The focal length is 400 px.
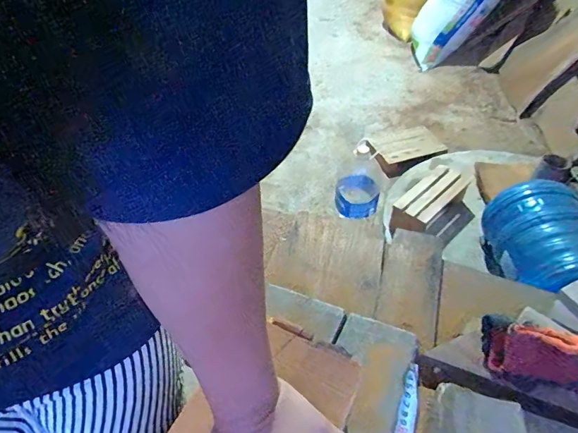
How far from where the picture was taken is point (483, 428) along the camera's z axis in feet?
1.286

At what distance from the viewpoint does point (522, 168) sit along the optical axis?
5.488 feet

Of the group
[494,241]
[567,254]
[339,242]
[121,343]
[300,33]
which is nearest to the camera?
[300,33]

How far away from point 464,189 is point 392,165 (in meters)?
0.328

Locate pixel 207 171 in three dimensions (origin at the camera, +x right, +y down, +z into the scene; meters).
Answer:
(-0.046, -0.025, 0.221)

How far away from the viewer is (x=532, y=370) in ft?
1.451

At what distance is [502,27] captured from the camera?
2127mm

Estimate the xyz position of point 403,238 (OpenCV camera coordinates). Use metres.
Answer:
(0.180, 0.035, 0.638)

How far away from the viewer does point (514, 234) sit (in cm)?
125.0

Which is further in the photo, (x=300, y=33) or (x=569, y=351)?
(x=569, y=351)

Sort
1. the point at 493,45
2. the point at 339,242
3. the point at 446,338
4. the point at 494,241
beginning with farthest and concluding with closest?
1. the point at 493,45
2. the point at 494,241
3. the point at 339,242
4. the point at 446,338

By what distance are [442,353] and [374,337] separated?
0.278 feet

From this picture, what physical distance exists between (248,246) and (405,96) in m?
2.297

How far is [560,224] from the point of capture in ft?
3.585

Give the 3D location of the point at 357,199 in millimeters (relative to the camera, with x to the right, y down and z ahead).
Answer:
(250, -64, 1480)

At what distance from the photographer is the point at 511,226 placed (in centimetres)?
125.7

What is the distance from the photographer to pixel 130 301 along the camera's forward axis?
0.397 m

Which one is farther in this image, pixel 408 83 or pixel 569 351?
pixel 408 83

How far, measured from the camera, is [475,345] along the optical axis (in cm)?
50.8

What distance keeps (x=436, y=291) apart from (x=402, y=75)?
7.610 ft

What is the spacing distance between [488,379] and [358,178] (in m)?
1.070

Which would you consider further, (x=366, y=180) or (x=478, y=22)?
(x=478, y=22)

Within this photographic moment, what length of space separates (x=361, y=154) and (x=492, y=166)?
1.971 ft
